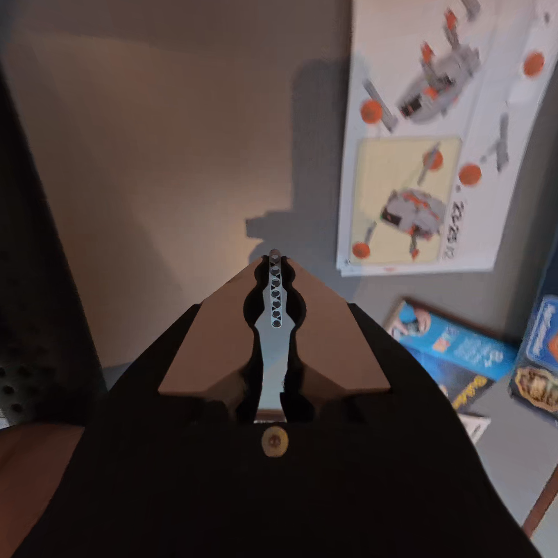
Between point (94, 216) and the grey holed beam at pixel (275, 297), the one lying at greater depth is point (94, 216).
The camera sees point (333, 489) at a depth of 0.043m.
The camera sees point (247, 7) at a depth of 0.143m.
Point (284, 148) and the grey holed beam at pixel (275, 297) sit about 0.108m from each other.
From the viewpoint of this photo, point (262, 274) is 0.120m away.
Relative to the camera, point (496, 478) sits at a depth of 0.279m.
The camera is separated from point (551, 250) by 0.167m.
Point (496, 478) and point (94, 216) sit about 0.506m from each other.
